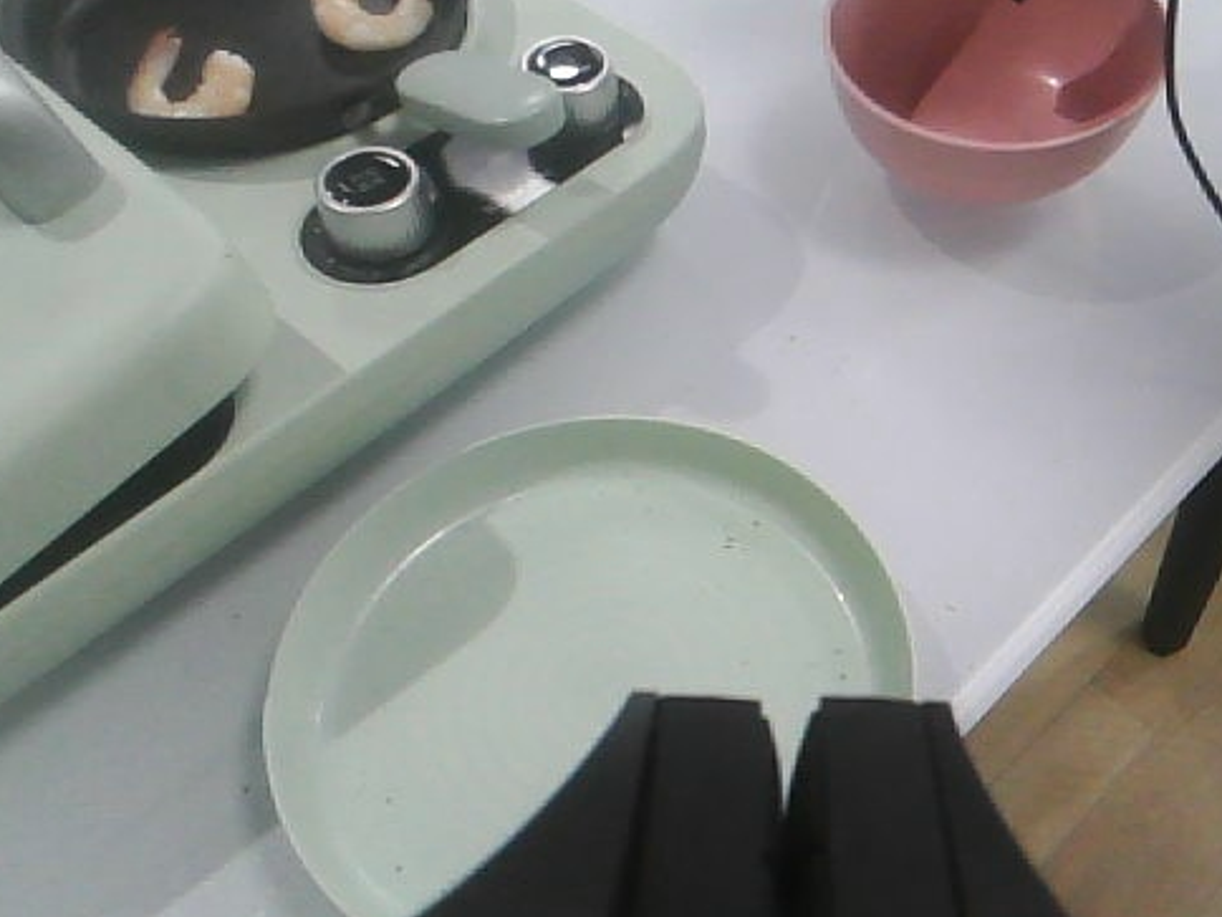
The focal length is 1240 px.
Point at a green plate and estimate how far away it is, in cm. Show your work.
Pixel: (574, 567)
Edge pixels: (269, 754), (849, 519)
Size in the image = √((849 − 269)² + (754 − 519)²) = 626 px
Actual size ≈ 18.2 cm
Distance = focal length × actual size ÷ size in the image = 1240 × 18.2 ÷ 626 = 36.1 cm
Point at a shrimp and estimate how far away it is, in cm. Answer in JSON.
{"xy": [344, 18], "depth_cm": 46.2}
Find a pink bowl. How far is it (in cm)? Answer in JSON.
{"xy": [988, 99], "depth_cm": 52.1}
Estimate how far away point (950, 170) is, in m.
0.462
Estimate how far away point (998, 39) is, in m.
0.520
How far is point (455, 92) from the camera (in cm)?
38.7
